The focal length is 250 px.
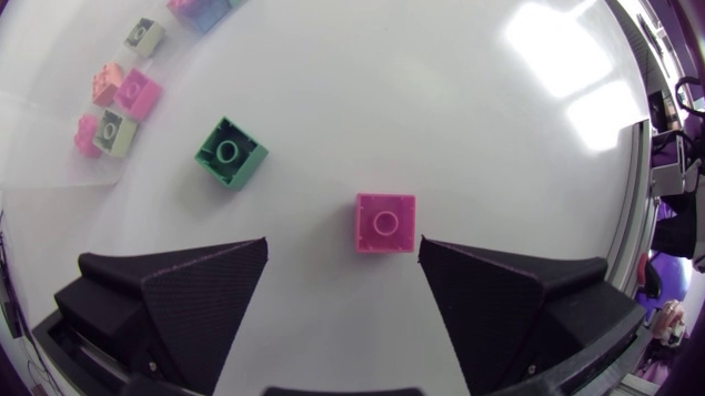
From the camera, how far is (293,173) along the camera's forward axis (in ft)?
0.494

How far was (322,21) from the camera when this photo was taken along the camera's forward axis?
156mm

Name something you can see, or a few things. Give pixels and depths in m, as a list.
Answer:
- pink duplo brick (385, 224): 0.125 m
- green brick (229, 152): 0.135 m

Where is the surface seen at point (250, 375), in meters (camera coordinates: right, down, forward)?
(-0.074, 0.136, 0.144)

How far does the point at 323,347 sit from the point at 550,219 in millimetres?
200

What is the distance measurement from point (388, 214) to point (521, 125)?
14.0cm

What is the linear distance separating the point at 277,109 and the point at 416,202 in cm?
10.8

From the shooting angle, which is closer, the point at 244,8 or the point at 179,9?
the point at 179,9

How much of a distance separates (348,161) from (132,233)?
0.178 metres

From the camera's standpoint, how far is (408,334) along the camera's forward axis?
0.497 ft

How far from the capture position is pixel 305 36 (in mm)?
154

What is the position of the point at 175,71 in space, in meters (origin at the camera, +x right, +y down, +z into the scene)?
(-0.142, -0.100, 0.147)

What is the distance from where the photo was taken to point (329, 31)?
0.510ft

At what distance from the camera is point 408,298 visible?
0.152 meters

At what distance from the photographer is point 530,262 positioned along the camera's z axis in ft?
0.184

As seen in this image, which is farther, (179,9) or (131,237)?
(131,237)

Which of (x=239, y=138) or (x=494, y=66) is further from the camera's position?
(x=494, y=66)

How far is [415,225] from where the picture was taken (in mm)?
154
